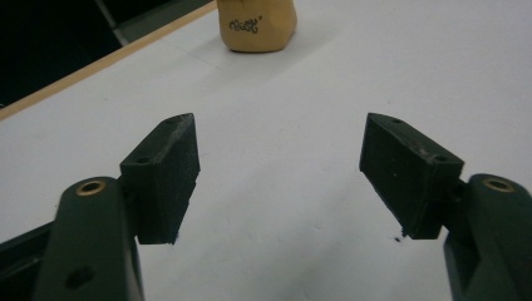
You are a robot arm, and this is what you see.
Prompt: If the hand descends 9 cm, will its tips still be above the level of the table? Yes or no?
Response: no

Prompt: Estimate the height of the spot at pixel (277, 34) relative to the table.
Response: roughly 1.9 cm

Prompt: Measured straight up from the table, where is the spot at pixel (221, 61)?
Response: roughly 0.0 cm

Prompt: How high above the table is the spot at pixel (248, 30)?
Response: roughly 2.9 cm

